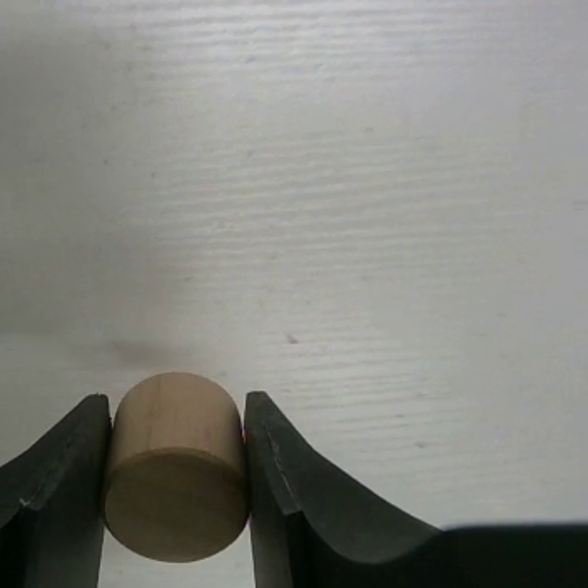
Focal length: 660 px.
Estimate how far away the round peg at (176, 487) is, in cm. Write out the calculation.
Real size ≈ 3.9 cm
Edges: (176, 373), (176, 562)
Size in the image = 562 − 373 = 189 px
Distance = focal length × real size / size in the image = 660 × 3.9 / 189 = 13.6 cm
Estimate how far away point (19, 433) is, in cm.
18.1
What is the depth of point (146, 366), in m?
0.180
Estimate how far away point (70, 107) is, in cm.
15.4
